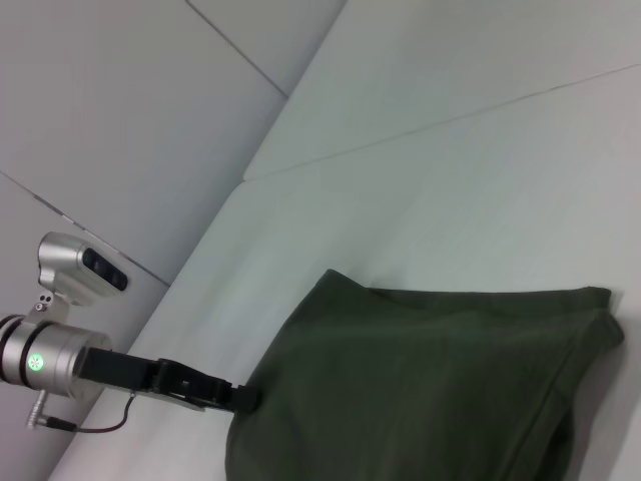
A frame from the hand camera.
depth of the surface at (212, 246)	93.1cm
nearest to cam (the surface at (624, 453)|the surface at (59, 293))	the surface at (624, 453)
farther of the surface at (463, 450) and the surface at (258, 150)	the surface at (258, 150)
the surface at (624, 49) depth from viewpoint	49.0cm
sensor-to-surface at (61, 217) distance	94.1cm
